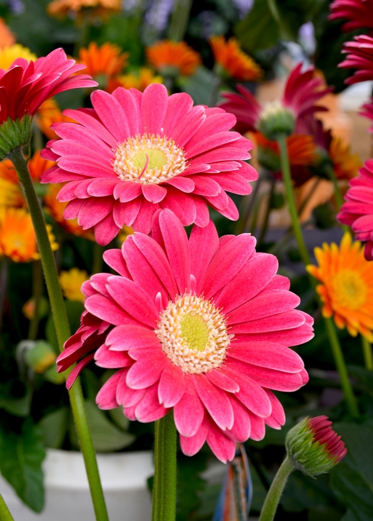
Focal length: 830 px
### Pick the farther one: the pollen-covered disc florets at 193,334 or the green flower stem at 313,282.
green flower stem

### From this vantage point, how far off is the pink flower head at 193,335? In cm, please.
32.7

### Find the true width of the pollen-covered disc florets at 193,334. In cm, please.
3.0

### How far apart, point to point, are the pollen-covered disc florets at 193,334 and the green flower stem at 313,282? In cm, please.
18.7

